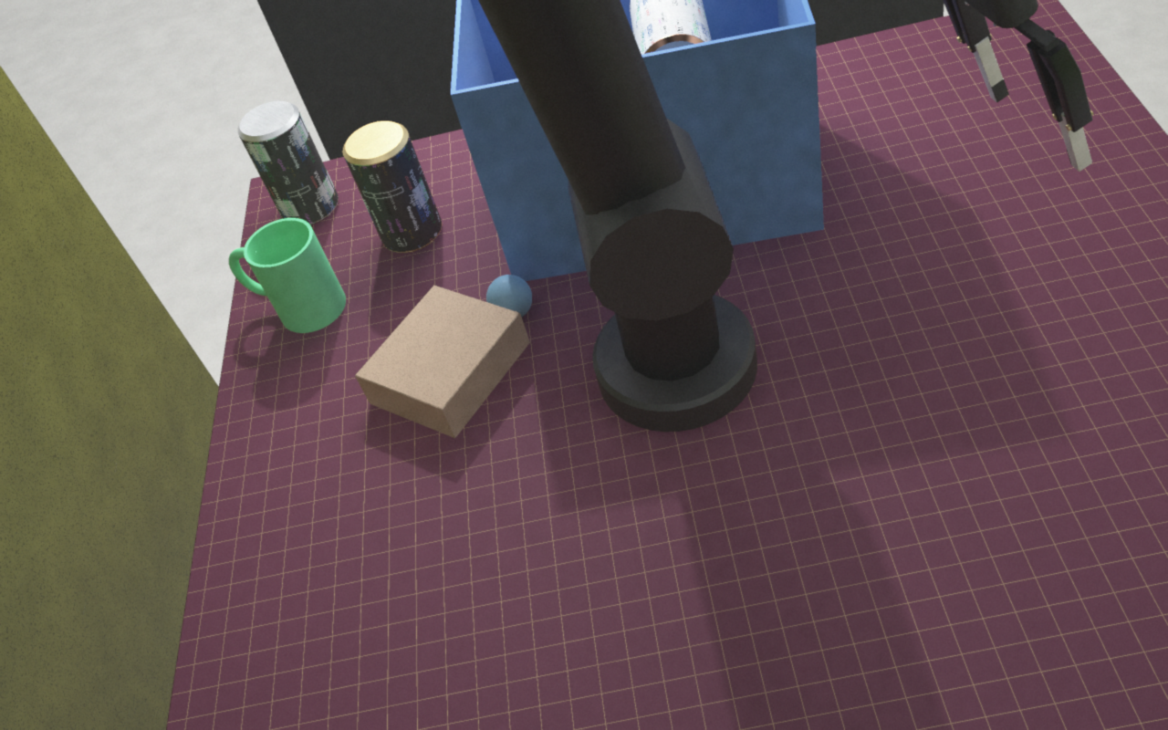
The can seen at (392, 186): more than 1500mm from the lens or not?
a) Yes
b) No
b)
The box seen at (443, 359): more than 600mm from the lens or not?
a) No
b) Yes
b)
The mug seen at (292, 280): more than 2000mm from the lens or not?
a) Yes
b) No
b)
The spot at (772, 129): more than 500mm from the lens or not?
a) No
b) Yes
b)
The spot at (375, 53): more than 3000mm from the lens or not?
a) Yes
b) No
b)
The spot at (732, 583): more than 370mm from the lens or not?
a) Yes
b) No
a)
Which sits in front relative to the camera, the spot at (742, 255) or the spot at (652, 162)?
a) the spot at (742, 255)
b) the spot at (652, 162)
b)
